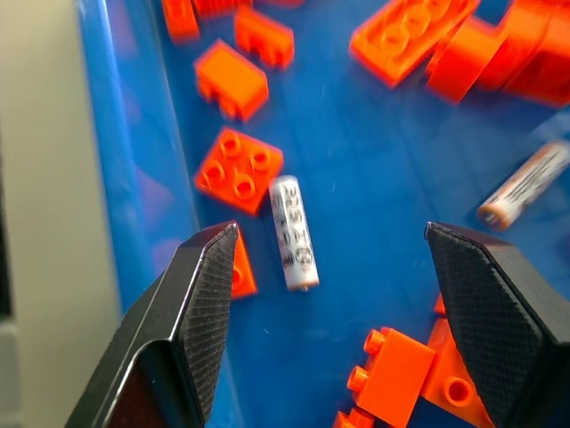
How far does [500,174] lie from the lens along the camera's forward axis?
15.3 cm

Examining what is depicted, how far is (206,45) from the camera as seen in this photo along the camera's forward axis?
0.18 meters

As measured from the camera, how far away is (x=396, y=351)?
121mm

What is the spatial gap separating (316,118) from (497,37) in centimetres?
8.4

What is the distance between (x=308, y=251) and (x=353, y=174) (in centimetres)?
4.2

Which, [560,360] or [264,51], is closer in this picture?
[560,360]

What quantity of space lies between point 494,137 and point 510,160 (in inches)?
0.48

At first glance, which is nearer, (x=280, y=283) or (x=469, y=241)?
(x=469, y=241)

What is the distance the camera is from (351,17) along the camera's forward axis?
18.1 centimetres

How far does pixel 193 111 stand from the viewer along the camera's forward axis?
16.8cm

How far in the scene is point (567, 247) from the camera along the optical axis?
0.14m

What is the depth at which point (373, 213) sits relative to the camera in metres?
0.15

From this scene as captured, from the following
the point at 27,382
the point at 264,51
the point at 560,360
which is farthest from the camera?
the point at 264,51

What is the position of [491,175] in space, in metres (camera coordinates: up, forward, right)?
(0.017, 0.153, 0.093)

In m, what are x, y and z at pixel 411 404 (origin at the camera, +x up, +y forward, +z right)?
(-0.064, 0.116, 0.044)

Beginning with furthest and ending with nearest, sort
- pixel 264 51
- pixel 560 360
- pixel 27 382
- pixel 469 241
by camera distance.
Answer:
pixel 264 51 → pixel 27 382 → pixel 469 241 → pixel 560 360

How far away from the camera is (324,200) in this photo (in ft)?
0.49

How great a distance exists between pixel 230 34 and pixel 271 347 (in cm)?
15.2

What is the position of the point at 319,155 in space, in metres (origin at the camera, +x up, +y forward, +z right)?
(0.026, 0.157, 0.017)

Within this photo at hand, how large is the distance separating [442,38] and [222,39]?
0.354 ft

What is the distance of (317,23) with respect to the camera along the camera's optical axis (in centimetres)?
18.0

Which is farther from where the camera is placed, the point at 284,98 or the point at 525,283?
the point at 284,98

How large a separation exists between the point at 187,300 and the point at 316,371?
86 mm
